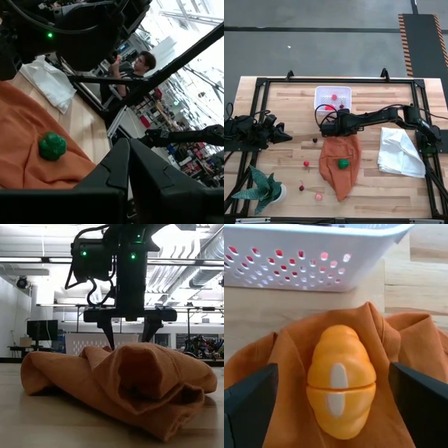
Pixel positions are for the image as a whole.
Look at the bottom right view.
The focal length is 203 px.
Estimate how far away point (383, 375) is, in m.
0.135
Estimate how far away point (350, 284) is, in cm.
14.4
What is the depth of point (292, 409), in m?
0.133
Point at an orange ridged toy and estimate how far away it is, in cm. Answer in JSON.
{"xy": [341, 382], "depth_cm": 11.3}
